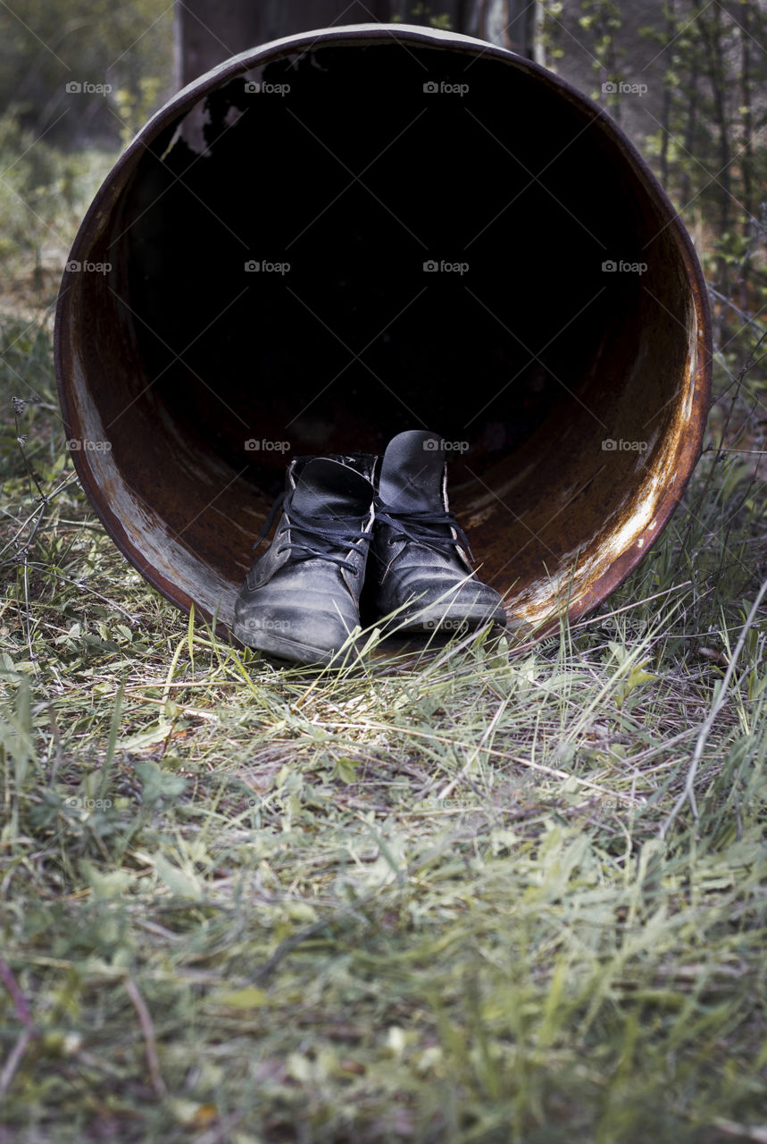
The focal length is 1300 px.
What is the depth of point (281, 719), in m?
0.990
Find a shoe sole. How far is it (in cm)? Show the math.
Position in the image: (285, 646)
Endpoints: (232, 633), (339, 662)
Size in the image = √((339 - 232)² + (662 - 633)²) = 111 px
Real size ≈ 8.9 cm
Distance from the camera = focal length × real size / size in the image = 1300 × 8.9 / 111 = 104.2 cm
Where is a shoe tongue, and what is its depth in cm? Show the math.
Position in the image: (330, 490)
Endpoints: (296, 484), (371, 497)
Size in the image = √((371 - 296)² + (497 - 484)²) = 76 px
Real size ≈ 6.8 cm
Distance from the camera = focal length × real size / size in the image = 1300 × 6.8 / 76 = 116.3 cm
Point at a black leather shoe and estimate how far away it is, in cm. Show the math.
Position in the image: (310, 560)
Endpoints: (280, 654), (344, 456)
Size in the image = √((344 - 280)² + (654 - 456)²) = 208 px
Real size ≈ 17.7 cm
Distance from the camera = focal length × real size / size in the image = 1300 × 17.7 / 208 = 110.6 cm
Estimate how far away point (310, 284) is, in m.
1.418
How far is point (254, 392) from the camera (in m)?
1.397
